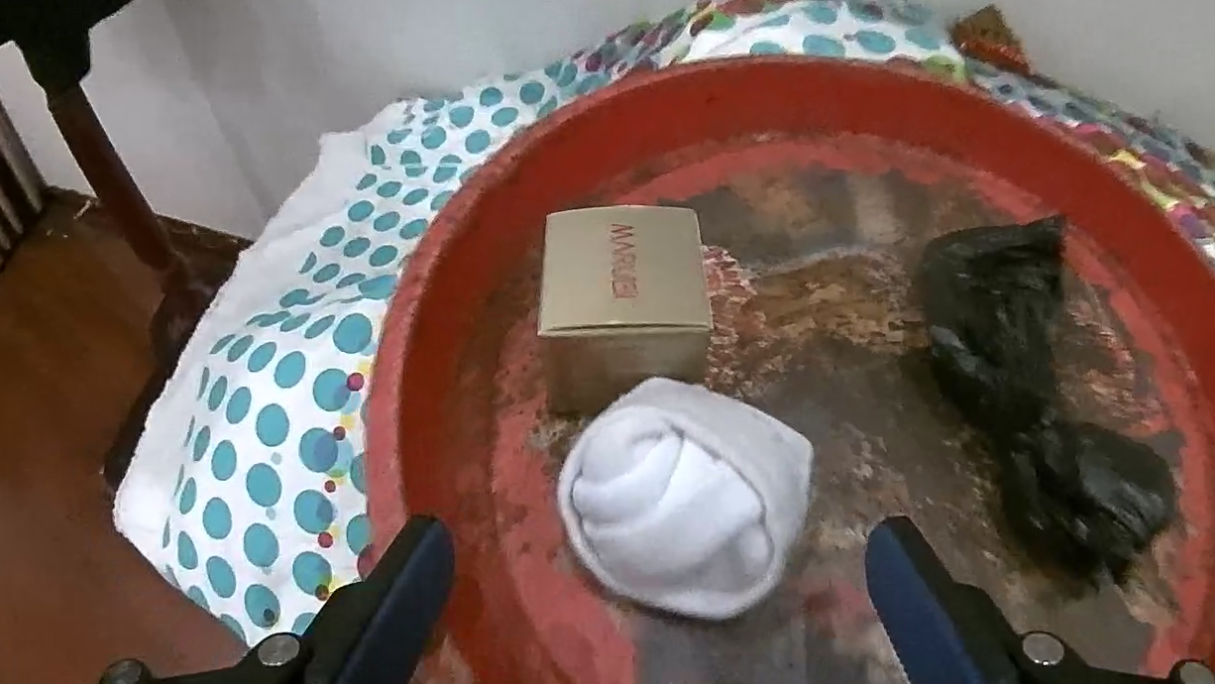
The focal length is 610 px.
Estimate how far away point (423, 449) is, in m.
0.150
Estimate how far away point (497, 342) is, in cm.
19.7
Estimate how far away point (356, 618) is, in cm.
7.7
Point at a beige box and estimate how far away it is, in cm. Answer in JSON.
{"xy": [623, 283], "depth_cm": 15.7}
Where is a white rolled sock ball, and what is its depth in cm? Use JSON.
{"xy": [688, 496], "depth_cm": 12.4}
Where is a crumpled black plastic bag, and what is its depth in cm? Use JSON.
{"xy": [1030, 382], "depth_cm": 15.1}
